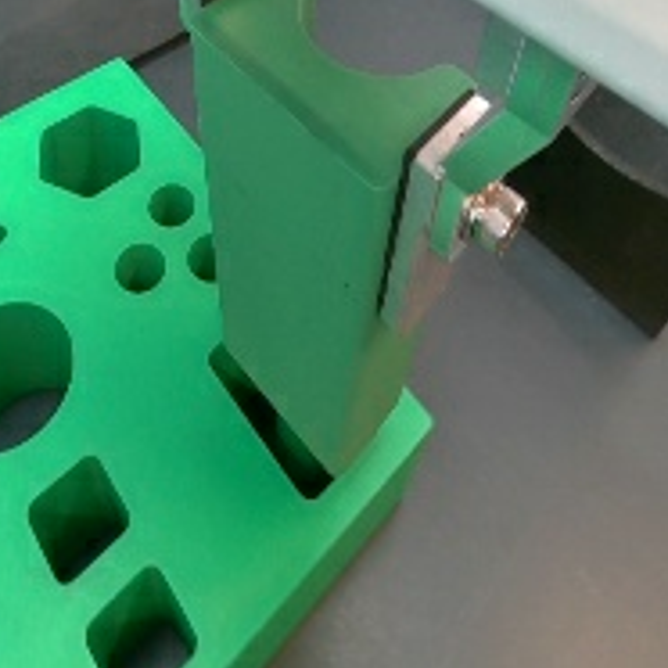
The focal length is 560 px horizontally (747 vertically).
distance from the surface at <644, 37> to the surface at <116, 439> - 0.185 m
the surface at <116, 439>-the surface at <267, 55> closer to camera - The surface at <267, 55>
more distant: the surface at <26, 375> or the surface at <52, 425> - The surface at <26, 375>
